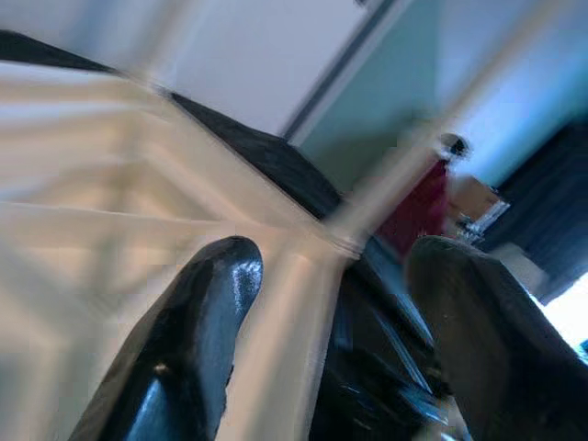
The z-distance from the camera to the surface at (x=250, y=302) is 4 in.
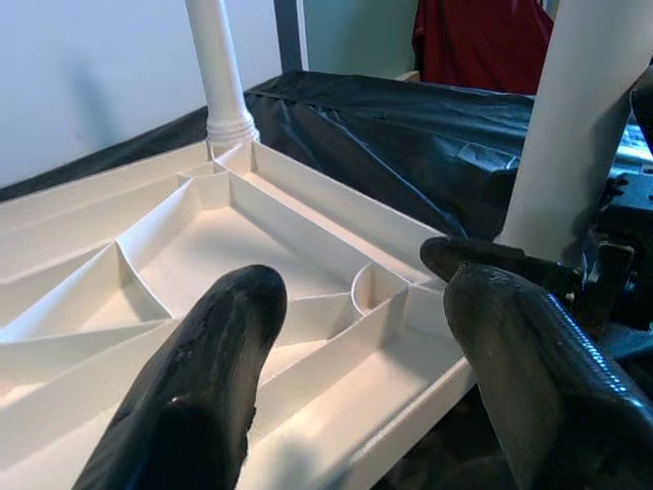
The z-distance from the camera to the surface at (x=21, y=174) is 18 in.
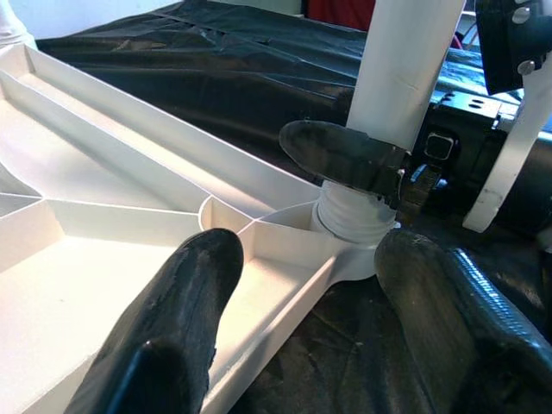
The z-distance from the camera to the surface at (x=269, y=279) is 8 in.
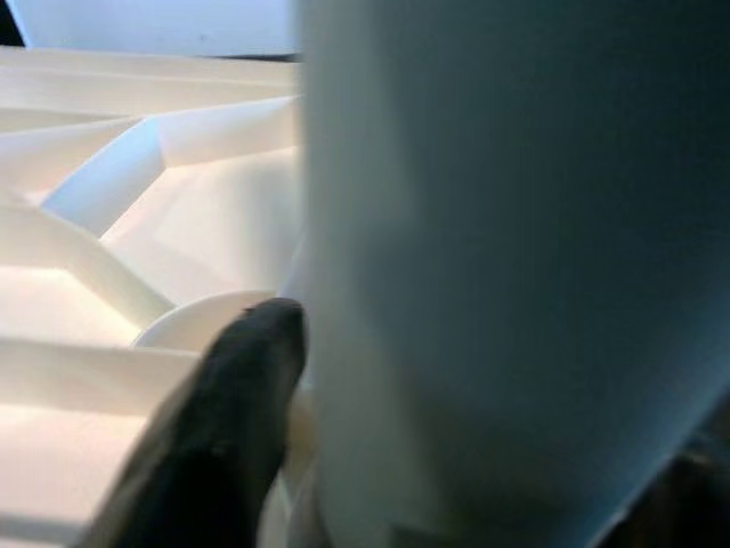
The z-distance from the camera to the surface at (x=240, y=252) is 8 in.
